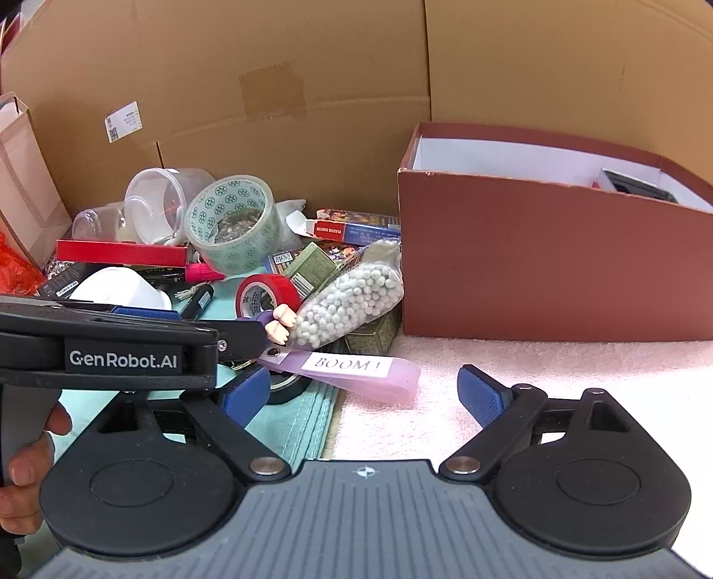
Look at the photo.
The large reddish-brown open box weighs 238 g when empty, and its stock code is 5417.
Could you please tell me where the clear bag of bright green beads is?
The bagged beads are white, not green.
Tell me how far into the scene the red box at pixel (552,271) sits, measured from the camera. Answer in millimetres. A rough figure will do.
Approximately 162 millimetres.
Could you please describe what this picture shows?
A black and grey gripper reaches towards a cluttered pile of small items, including tape rolls, clear tubs and a bag of beads, beside a large reddish-brown open box.
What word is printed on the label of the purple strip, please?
BOOM!
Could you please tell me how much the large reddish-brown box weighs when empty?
The large reddish-brown box weighs 238 g when empty.
